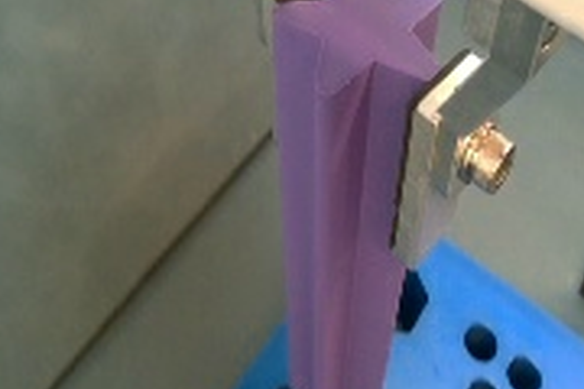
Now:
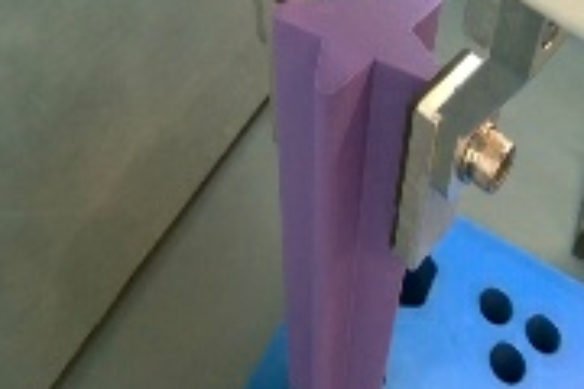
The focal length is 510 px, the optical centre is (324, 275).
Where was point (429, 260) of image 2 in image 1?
[421, 288]
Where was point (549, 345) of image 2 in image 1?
[529, 388]
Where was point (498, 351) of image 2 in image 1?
[476, 388]
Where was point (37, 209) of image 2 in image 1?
[70, 199]
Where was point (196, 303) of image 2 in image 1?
[208, 297]
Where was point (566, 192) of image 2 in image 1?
[581, 230]
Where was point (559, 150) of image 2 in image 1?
[581, 185]
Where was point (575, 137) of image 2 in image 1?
out of view
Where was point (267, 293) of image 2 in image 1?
[274, 296]
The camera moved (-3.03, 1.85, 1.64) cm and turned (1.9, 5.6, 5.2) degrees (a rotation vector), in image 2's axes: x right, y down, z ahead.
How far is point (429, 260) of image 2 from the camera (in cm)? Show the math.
Match in image 1: (421, 288)
Lens distortion: small
With the camera's turn undone = (421, 288) rotated by (-1.9, -5.6, -5.2) degrees = (372, 298)
Disparity in x = 372 - 429 = -57 px
Pixels from centre = 372 - 324 = 48 px
Depth = (focal length * move right - pixels from centre * move ahead) / disparity = (510 * (-3.03) - 48 * 1.64) / (-57) = (-1545.3 - 78.72) / (-57) = -1624.02 / (-57) = 28.5 cm
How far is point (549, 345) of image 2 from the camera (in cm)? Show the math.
Match in image 1: (529, 388)
Lens distortion: small, but non-square pixels can throw off triangulation
Depth by eye ≈ 27.6 cm
